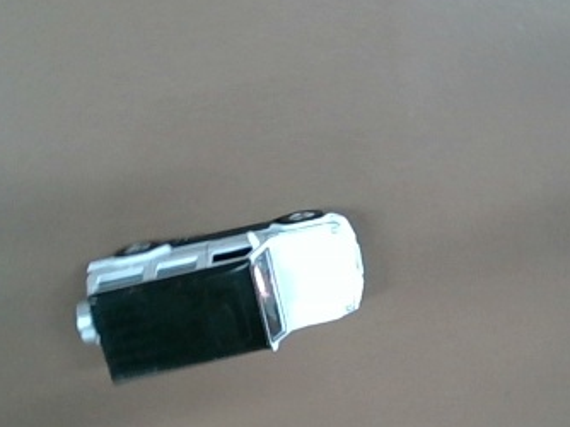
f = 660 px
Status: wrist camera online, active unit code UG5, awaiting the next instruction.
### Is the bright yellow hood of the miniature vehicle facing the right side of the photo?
The hood does face the right side, but it is white rather than yellow.

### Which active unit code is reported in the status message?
UG5

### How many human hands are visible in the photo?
None are visible.

### What is the longest dimension of the white jeep toy at x=226, y=301? Answer in a sentence.
My estimate is 13.2 cm.

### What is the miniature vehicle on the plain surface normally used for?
Play or display.

### how wide would u say the white jeep toy at x=226, y=301 is
Tell me briefly.
Approximately 5.8 cm.

